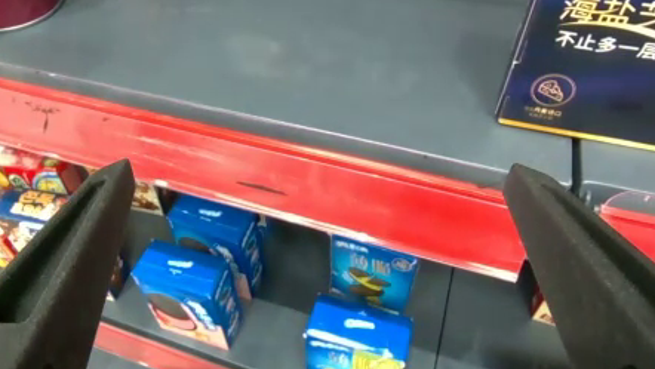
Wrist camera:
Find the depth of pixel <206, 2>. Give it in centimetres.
32.5 cm
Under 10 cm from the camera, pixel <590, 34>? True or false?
false
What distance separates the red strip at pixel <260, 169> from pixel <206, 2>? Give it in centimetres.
14.9 cm
